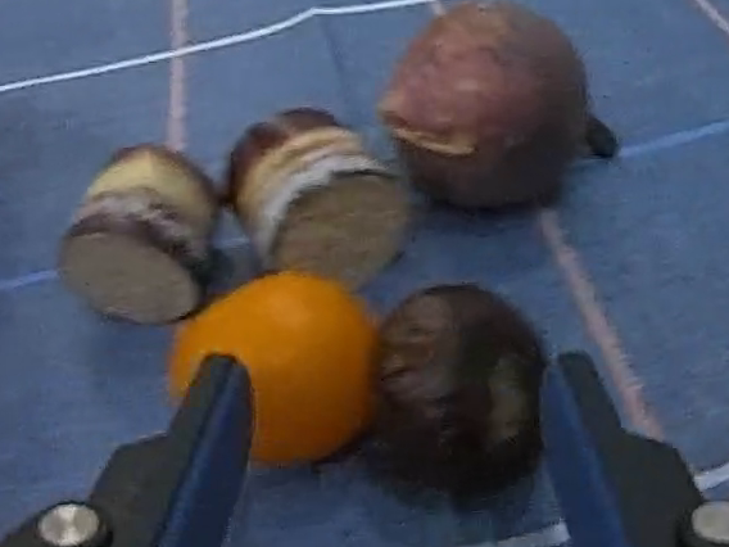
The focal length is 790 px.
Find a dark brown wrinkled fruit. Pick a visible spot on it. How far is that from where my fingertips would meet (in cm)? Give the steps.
Where the fingertips would meet: pixel (392, 379), depth ≈ 13.1 cm
Dark brown wrinkled fruit: pixel (456, 384), depth ≈ 12.3 cm
Forward = object depth − fingertip depth = 12.3 − 13.1 = -0.8 cm
Right of the fingertips ≈ 1.0 cm
Down from the fingertips ≈ -0.1 cm
Straight-line distance = √(forward² + right² + down²) = √((-0.8)² + 1.0² + (-0.1)²) = 1.3 cm
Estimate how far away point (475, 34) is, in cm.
16.9
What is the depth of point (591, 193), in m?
0.19
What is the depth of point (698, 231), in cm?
17.8
